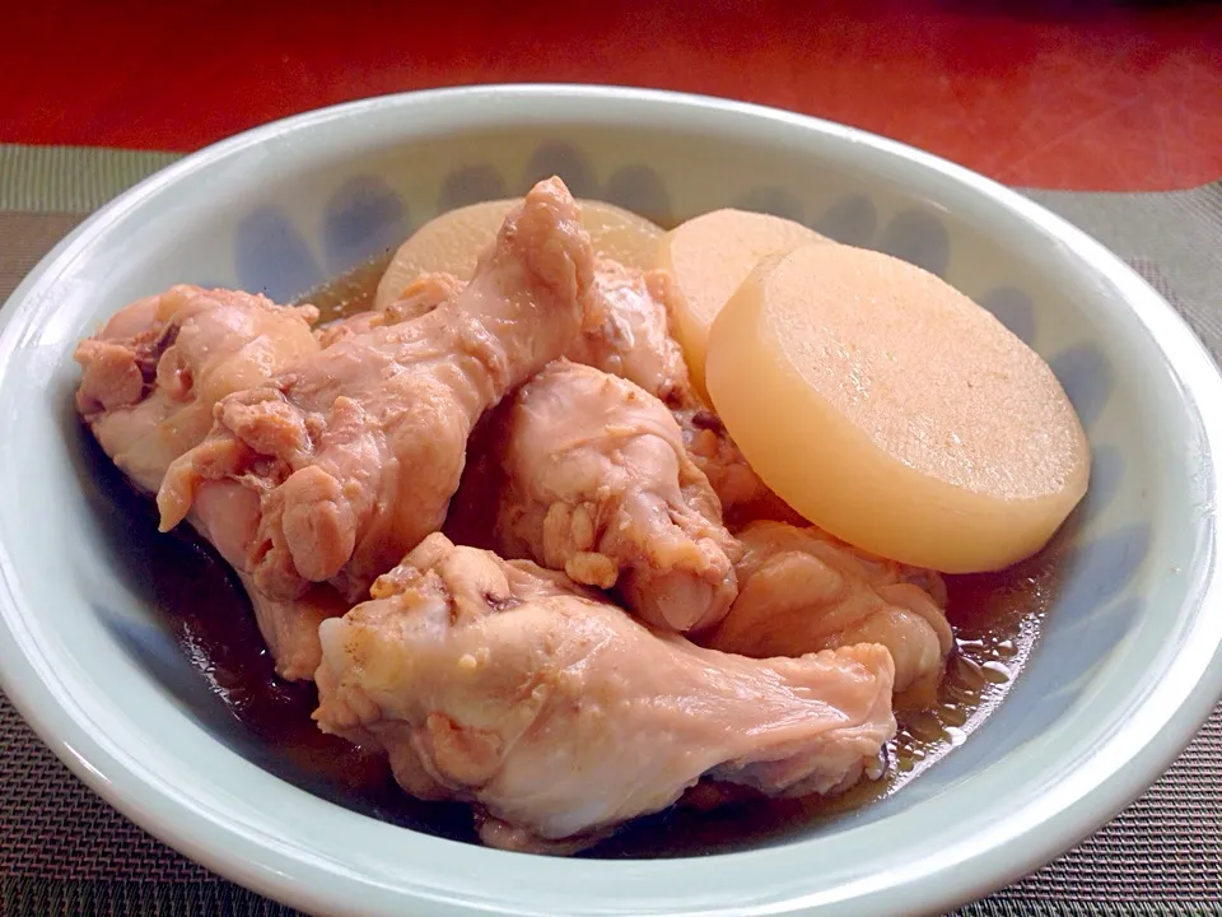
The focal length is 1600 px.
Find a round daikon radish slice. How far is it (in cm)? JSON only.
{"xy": [895, 409], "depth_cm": 28.5}
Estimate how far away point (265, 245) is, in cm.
33.4
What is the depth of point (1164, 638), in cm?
25.0
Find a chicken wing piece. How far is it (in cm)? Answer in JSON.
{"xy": [579, 702], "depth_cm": 23.0}
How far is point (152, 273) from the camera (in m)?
0.304
